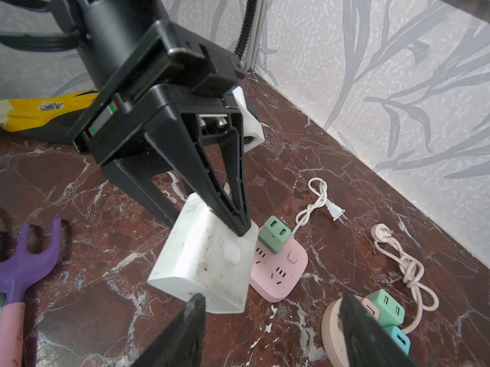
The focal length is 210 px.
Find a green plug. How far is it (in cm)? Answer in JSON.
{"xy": [275, 232], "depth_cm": 31.2}
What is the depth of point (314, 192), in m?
0.47
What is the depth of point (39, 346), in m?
0.23
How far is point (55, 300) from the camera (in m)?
0.26
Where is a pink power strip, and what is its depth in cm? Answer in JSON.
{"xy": [277, 269], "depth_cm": 32.6}
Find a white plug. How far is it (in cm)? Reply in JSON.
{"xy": [381, 233], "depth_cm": 43.2}
